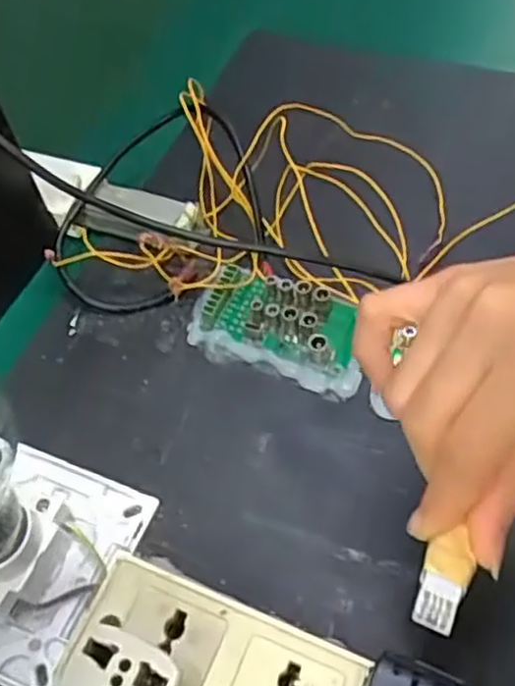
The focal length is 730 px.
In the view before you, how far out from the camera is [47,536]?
0.300m

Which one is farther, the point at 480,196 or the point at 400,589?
the point at 480,196

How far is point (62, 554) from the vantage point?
31.4 cm

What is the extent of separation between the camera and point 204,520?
0.320 m

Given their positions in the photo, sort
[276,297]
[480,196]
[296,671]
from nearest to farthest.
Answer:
[296,671] < [276,297] < [480,196]

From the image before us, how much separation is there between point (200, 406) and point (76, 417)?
0.060 m

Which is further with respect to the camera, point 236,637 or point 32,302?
point 32,302

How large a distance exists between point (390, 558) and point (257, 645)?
0.070 metres

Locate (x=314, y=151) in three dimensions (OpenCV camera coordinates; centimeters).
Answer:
(3.3, -11.1, 41.6)

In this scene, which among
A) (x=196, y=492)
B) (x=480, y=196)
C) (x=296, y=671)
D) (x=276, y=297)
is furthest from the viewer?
(x=480, y=196)

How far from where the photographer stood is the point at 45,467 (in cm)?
33.5

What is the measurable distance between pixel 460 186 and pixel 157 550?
0.366 meters

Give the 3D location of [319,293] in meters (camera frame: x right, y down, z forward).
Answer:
(0.030, -0.024, 0.352)

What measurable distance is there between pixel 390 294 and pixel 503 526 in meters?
0.080

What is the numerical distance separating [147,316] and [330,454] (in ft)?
0.402

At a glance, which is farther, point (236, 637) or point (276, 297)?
point (276, 297)

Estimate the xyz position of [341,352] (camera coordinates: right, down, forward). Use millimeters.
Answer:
(41, 5, 350)

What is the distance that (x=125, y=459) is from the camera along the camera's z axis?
33.7 centimetres

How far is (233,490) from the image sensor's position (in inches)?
12.85

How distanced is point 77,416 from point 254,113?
26.4cm

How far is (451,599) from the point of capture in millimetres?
222

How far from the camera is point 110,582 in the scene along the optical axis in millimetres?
279

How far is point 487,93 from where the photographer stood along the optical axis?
1.491ft
